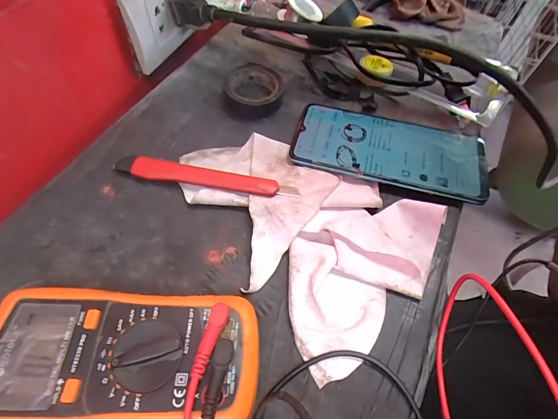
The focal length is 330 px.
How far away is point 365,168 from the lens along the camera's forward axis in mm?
272

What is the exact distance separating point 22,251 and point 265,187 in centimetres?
17.2

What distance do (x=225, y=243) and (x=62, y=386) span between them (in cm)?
12.0

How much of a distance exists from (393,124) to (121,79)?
0.841ft

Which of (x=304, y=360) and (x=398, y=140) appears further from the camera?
(x=398, y=140)

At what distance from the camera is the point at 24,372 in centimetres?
16.6

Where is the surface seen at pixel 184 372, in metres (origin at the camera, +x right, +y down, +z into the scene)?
(-0.048, 0.084, 0.171)

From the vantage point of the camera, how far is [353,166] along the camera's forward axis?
271mm

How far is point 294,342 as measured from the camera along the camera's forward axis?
0.683 ft

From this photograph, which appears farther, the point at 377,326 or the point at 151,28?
the point at 151,28

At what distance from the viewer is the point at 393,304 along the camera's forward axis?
0.722ft

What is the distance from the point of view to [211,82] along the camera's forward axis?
1.071 feet

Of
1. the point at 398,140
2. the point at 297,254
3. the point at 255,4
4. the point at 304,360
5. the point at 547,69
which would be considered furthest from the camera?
the point at 547,69

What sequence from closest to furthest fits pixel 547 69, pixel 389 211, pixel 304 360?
pixel 304 360
pixel 389 211
pixel 547 69

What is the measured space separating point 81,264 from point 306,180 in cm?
17.3

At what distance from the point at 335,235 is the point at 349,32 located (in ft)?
0.596

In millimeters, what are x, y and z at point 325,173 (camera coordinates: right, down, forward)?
(38, -29, 272)

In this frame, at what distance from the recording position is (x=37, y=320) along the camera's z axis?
179mm

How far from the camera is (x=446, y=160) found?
10.95 inches

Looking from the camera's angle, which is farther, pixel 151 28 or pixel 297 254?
pixel 151 28

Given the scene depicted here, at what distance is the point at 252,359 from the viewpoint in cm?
17.8

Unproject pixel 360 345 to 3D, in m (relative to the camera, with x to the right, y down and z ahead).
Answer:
(0.050, 0.084, 0.205)

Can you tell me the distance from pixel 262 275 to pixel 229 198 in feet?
0.214
